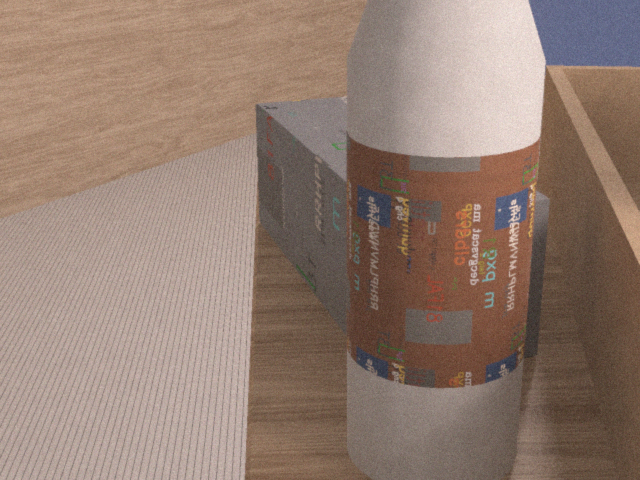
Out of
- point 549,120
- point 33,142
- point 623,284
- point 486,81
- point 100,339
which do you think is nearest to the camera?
point 486,81

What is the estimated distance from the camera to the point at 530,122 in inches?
11.25

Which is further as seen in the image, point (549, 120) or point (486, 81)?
point (549, 120)

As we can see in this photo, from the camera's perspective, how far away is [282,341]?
1.389 feet

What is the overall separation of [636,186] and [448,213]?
1.202ft

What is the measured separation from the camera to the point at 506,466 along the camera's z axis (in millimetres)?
329

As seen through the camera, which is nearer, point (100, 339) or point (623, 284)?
point (623, 284)

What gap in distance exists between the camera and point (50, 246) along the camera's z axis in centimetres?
280.8

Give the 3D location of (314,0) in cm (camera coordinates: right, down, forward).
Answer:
(-2.3, -101.4, 412.1)

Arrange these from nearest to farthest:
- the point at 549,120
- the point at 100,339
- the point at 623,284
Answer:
1. the point at 623,284
2. the point at 549,120
3. the point at 100,339

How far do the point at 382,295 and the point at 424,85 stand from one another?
68 millimetres

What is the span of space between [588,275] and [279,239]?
17.7cm

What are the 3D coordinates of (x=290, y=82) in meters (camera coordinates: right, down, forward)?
(-0.124, -0.664, 4.102)

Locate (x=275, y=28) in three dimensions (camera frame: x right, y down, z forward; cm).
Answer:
(-18.0, -85.8, 394.7)

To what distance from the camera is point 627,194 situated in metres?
0.371

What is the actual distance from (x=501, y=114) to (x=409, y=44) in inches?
1.29

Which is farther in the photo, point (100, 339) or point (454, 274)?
point (100, 339)

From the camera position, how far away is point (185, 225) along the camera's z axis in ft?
9.719

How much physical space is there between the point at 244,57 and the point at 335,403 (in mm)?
3552

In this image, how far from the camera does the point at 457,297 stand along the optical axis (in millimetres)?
293

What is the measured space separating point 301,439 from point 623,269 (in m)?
0.128

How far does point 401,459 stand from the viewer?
1.041 feet

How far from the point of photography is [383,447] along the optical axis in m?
0.320
